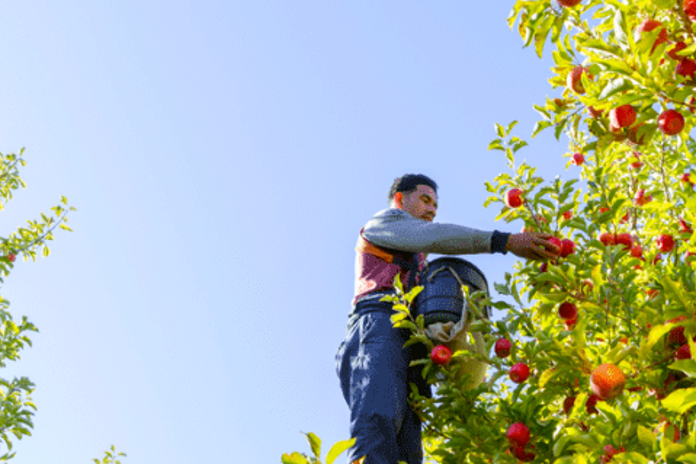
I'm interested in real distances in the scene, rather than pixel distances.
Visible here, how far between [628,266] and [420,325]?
1304 mm

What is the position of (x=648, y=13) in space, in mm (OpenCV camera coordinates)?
(1101, -785, 3158)

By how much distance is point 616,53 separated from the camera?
2912 mm

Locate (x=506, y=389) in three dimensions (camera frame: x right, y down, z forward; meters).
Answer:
(0.86, 0.85, 4.53)

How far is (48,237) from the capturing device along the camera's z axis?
8.93 meters

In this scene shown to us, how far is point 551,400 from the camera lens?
4015 mm

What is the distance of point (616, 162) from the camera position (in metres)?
5.52

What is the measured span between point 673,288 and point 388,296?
1778mm

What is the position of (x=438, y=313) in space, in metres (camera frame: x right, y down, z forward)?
(0.52, 0.47, 4.81)

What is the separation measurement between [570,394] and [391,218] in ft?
6.12

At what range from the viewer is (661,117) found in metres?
3.15

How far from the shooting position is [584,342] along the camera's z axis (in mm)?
3495

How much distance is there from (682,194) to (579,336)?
113 centimetres

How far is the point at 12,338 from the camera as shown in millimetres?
8563

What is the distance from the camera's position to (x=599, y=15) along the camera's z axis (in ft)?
11.2

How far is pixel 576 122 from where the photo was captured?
12.9ft

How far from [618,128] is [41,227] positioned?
698 centimetres

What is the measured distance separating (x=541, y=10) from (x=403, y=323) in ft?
5.77
